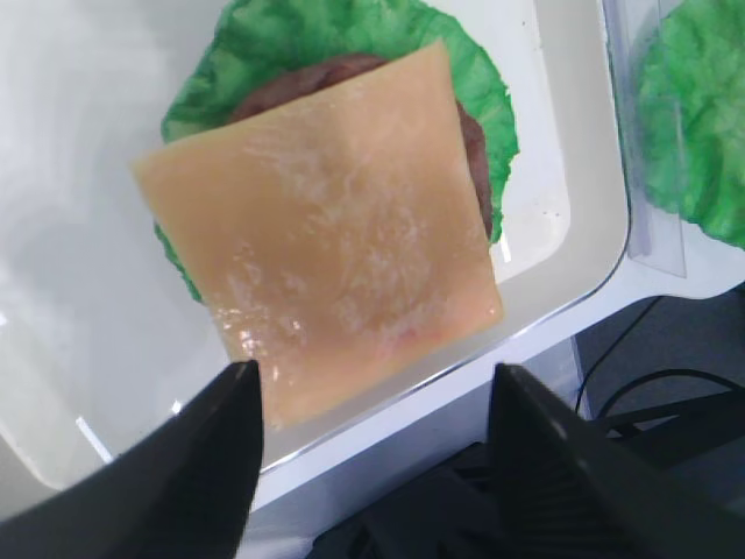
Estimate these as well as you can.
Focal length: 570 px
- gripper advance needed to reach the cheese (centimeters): 4.2
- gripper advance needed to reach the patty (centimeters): 5.2
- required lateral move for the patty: left
